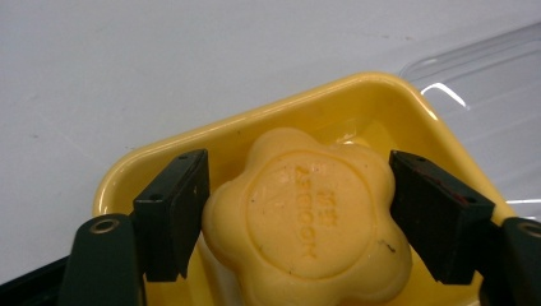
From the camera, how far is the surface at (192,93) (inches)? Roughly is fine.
Approx. 10 in.
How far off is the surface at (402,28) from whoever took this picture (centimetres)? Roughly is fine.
Approx. 28 cm.
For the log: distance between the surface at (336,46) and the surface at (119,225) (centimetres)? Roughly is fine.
Approx. 26 cm.
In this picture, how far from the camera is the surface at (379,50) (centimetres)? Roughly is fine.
Approx. 27 cm.
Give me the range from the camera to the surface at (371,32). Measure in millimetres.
Approx. 282 mm.
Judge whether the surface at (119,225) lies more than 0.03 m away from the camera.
Yes.
